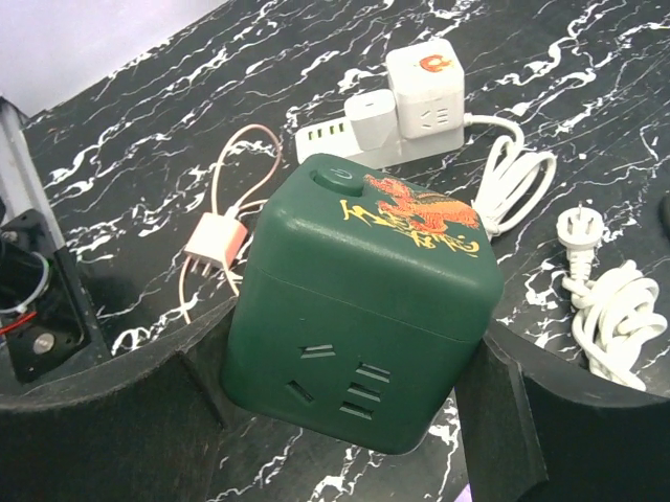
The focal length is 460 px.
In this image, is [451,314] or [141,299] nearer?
[451,314]

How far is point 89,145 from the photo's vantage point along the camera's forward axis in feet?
1.863

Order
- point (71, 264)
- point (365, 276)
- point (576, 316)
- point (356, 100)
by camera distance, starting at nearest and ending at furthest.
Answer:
point (365, 276) < point (576, 316) < point (356, 100) < point (71, 264)

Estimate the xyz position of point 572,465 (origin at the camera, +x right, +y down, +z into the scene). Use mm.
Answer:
(31, 29, 57)

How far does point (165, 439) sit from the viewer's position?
87mm

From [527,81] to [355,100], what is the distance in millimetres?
193

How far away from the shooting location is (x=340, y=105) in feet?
1.634

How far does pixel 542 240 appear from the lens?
369 mm

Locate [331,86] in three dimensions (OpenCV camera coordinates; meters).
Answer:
(-0.003, -0.186, 0.514)

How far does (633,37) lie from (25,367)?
676 mm

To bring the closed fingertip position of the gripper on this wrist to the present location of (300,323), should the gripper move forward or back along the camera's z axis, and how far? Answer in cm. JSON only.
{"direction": "back", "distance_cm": 4.8}

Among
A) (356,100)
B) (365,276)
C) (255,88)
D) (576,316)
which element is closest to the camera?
(365,276)

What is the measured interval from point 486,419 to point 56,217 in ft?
1.808

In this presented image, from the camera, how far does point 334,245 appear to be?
0.093 meters

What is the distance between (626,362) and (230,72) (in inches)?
20.38

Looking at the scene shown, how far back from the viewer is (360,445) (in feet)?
0.371

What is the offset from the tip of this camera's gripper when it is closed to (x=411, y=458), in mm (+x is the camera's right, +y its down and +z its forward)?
(51, 130, 170)

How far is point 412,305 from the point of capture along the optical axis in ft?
0.312

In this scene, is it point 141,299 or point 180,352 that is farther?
point 141,299

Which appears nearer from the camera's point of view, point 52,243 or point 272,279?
point 272,279

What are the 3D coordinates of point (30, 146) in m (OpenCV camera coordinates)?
(-0.378, -0.130, 0.595)

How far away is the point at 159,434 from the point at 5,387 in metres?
0.449

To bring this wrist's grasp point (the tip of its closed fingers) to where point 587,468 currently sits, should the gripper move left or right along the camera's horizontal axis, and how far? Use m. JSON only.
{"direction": "right", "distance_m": 0.028}

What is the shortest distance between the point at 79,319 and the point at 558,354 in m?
0.424

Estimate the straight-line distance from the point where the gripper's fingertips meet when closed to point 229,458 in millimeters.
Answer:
261

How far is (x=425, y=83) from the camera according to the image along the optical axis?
14.15 inches

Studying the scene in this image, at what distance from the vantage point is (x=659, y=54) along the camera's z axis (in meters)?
0.426
